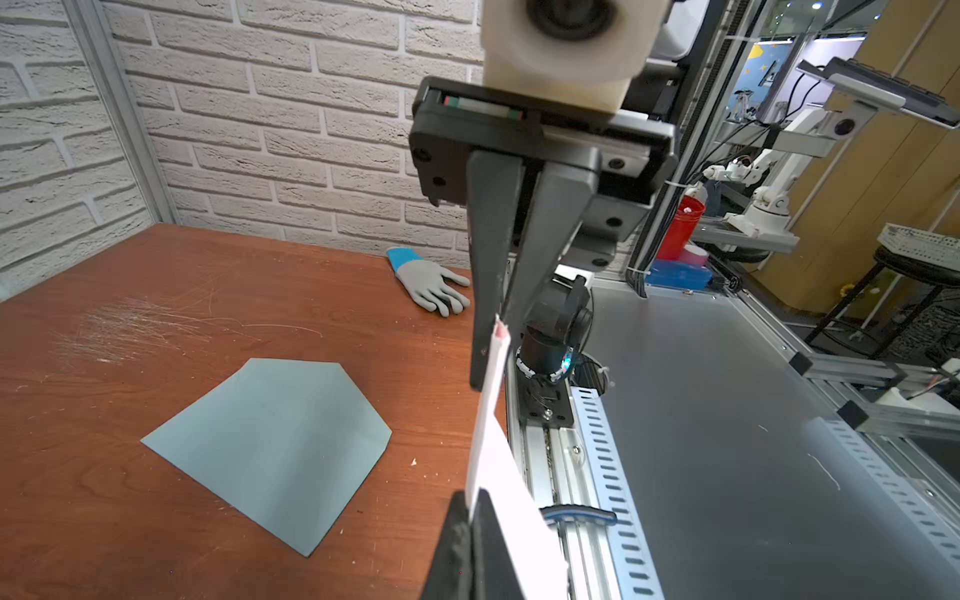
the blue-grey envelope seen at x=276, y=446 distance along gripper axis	206 mm
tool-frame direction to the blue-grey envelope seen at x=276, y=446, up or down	Down
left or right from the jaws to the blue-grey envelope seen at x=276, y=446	Left
